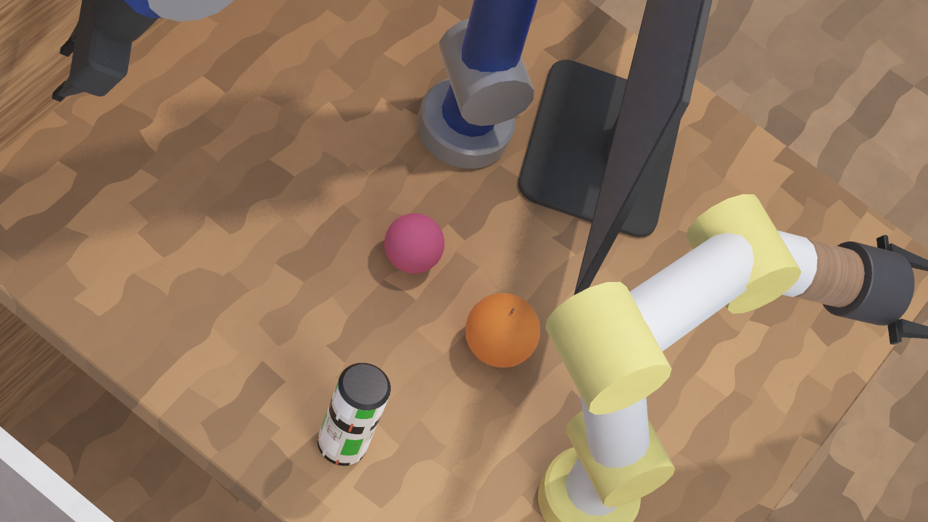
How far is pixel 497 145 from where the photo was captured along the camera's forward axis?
88.62 inches

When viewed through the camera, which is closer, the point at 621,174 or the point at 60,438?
the point at 621,174

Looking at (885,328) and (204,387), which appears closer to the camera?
(204,387)

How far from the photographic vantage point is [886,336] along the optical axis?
89.69 inches

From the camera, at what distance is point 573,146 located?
2.31 m

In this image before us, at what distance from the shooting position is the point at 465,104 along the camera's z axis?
2.16 metres

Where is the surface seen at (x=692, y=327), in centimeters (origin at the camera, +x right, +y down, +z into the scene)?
(20.7, 6.0, 177.1)

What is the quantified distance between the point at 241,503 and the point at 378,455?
76.8cm

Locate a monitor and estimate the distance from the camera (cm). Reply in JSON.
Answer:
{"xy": [631, 141], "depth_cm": 202.3}

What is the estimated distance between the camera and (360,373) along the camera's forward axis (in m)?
1.94

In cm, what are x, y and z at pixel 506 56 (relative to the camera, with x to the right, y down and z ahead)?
(4.6, -22.2, 212.6)

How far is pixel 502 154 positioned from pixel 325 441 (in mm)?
459

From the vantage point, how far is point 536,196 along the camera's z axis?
2.26m

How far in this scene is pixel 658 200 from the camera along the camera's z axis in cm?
229.4

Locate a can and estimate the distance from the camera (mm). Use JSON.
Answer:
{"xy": [353, 413], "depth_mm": 1929}

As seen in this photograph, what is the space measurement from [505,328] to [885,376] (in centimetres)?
124.1

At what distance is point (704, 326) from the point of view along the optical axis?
7.303 feet

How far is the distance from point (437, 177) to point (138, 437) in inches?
30.28

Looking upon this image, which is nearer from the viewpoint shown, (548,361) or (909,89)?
(548,361)
